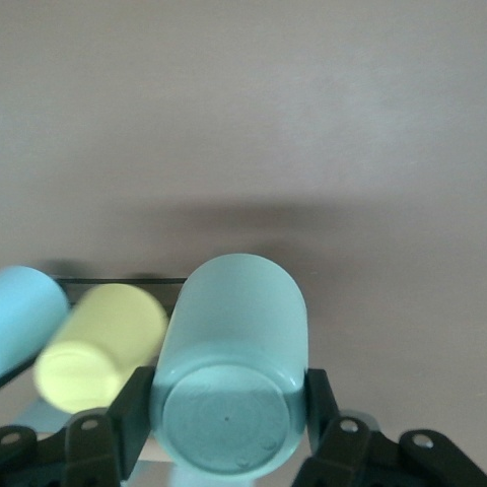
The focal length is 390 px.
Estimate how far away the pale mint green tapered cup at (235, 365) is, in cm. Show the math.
Actual span: about 5.3 cm
Endpoints: (158, 362), (305, 369)
Span in the image = sqrt((305 - 158)^2 + (369 - 362)^2) = 147 px
Distance from the camera = focal length * actual span / span in the image = 390 * 5.3 / 147 = 14.1 cm
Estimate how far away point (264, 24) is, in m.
0.34
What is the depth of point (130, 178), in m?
0.39
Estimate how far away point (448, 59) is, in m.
0.34
